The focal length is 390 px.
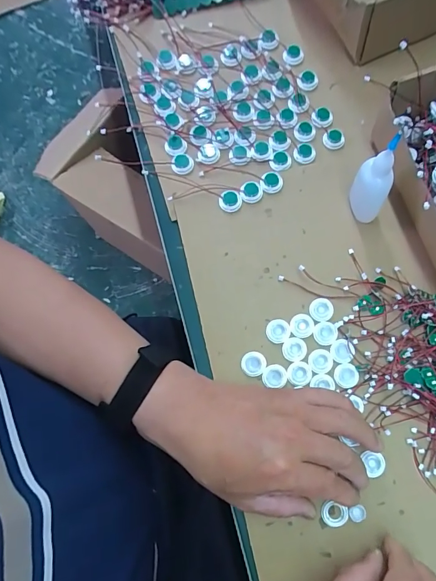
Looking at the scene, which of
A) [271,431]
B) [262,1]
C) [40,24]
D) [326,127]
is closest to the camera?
[271,431]

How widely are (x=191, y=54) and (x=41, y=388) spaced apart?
387 mm

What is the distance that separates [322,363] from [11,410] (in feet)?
0.811

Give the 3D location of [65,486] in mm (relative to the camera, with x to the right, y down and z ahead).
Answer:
(-101, 134, 271)

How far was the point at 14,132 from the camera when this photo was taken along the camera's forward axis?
138.5 cm

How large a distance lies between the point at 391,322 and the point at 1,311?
33.0cm

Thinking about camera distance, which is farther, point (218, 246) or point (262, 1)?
point (262, 1)

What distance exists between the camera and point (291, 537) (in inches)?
12.43

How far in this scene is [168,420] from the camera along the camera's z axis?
1.000ft

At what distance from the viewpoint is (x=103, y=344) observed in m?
0.321

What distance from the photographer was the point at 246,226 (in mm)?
408

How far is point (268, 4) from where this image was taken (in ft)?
1.597

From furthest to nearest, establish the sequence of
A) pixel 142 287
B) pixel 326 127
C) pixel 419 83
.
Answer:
1. pixel 142 287
2. pixel 326 127
3. pixel 419 83

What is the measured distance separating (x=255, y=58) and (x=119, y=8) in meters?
0.167

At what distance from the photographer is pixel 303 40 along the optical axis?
1.519ft

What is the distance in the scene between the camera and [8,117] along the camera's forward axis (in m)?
1.408

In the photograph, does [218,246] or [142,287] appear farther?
[142,287]

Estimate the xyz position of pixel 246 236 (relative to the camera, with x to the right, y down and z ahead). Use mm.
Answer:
(31, -52, 405)

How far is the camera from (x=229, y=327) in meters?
0.380

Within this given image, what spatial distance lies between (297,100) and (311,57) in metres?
0.059

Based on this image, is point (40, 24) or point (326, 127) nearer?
point (326, 127)

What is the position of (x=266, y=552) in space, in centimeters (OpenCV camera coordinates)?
(4.3, 22.8, 31.7)

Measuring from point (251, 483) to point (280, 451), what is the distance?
3.3 centimetres
